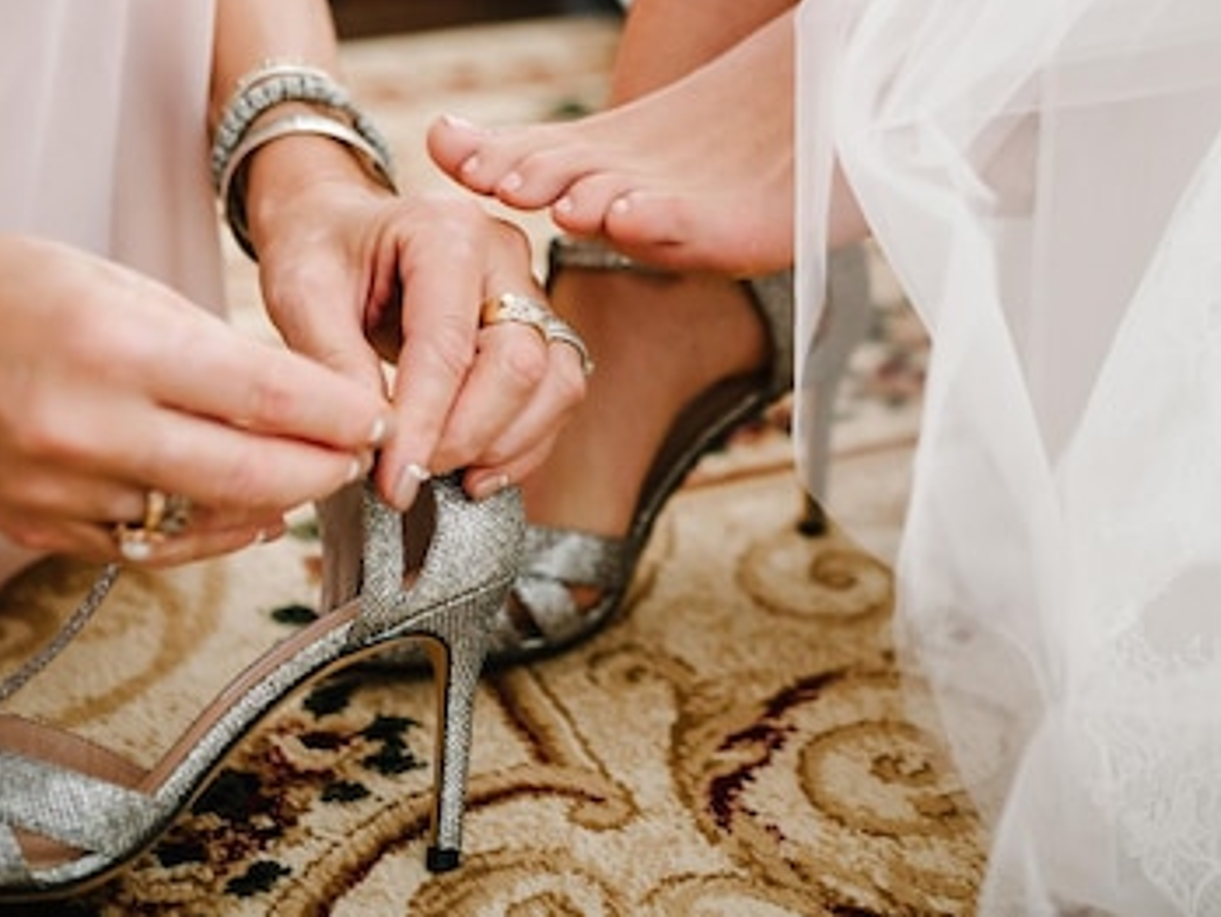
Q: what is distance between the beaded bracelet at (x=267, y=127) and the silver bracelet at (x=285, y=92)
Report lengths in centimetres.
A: 1.2 centimetres
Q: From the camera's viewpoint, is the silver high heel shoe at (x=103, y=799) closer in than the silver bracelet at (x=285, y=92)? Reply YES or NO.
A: YES
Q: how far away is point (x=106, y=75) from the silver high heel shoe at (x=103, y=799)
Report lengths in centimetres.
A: 24.5 centimetres
